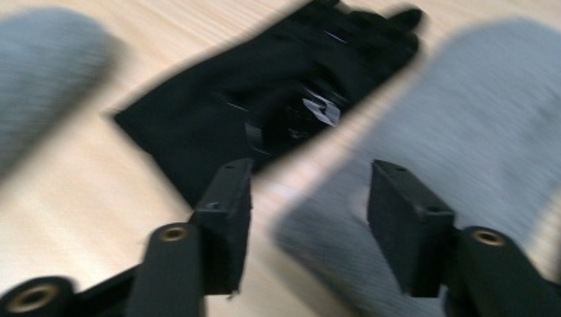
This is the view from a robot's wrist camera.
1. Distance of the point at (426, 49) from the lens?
around 22.1 cm
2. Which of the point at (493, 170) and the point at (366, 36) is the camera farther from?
the point at (366, 36)
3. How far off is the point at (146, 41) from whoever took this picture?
around 22.4 cm
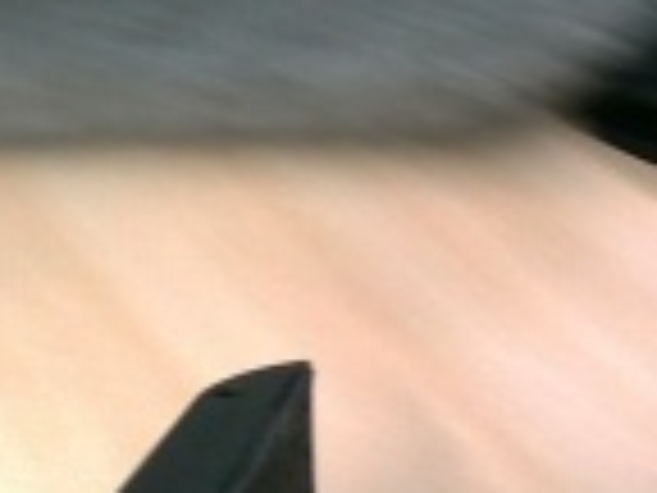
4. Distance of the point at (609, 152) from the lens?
around 15.6 cm
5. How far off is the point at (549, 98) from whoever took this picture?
around 16.1 cm
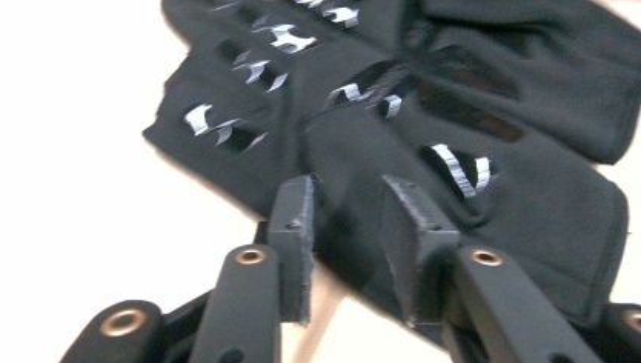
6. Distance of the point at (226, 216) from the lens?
around 12.4 cm
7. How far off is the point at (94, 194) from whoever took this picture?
around 12.6 cm
